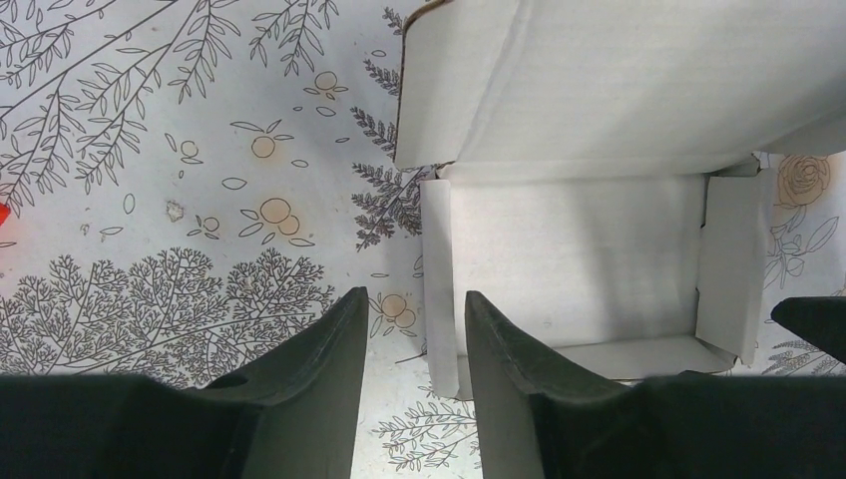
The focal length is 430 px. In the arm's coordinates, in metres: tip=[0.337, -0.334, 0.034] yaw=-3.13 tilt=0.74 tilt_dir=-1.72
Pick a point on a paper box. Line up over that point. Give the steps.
Paper box: at (589, 102)
Going straight down, the gripper lands at: (409, 280)
Gap right in the picture ~ 0.040 m
Gap up in the picture ~ 0.062 m
Picture right, in the arm's axes = (cos(yaw), sin(yaw)) = (cos(-3.13), sin(-3.13)) = (-1.000, -0.012)
Picture up, in the arm's axes = (-sin(yaw), cos(yaw)) = (0.012, -1.000)
Move = gap right * picture right + gap up * picture up = 0.040 * (-1.000, -0.012) + 0.062 * (0.012, -1.000) = (-0.039, -0.062) m
Goal = tip + move = (0.337, -0.334) + (-0.039, -0.062) = (0.298, -0.396) m
Length of the move = sqrt((-0.039)**2 + (-0.062)**2) = 0.073 m
Lined up to begin with (within 0.02 m)? 0.073 >= 0.02, so no
